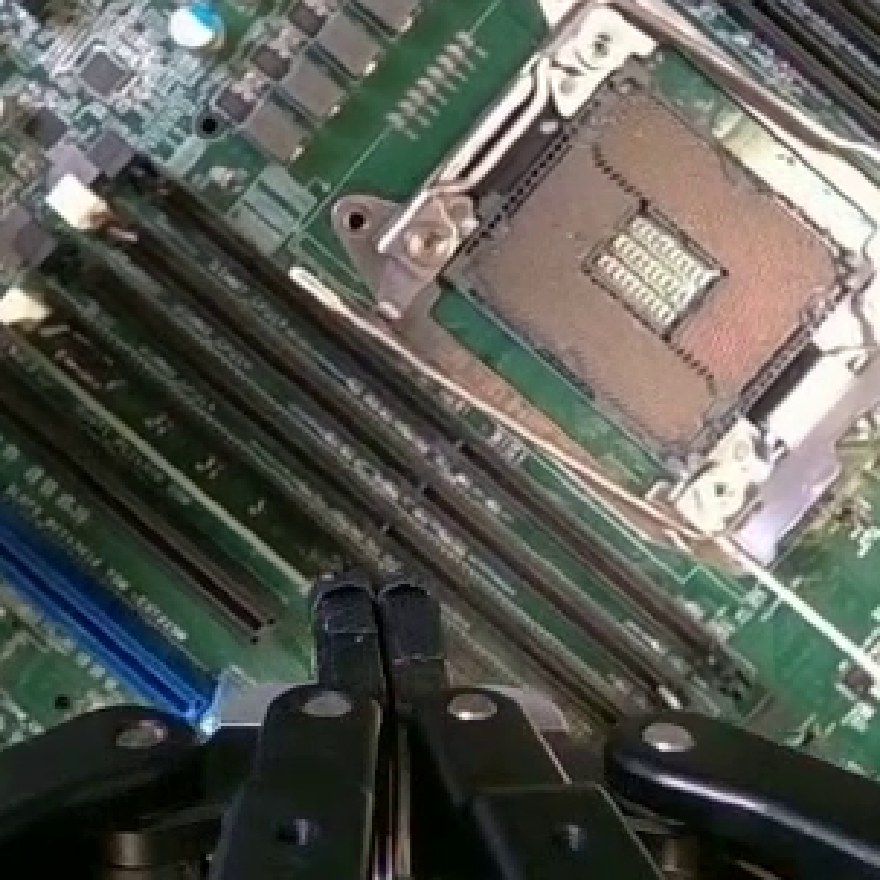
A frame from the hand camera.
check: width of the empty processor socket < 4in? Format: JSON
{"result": true}
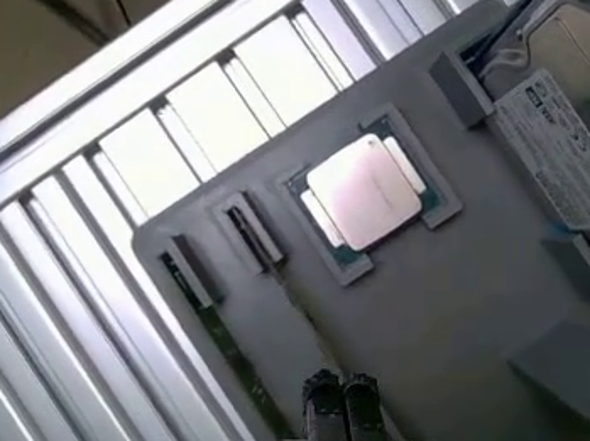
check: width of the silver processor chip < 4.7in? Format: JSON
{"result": true}
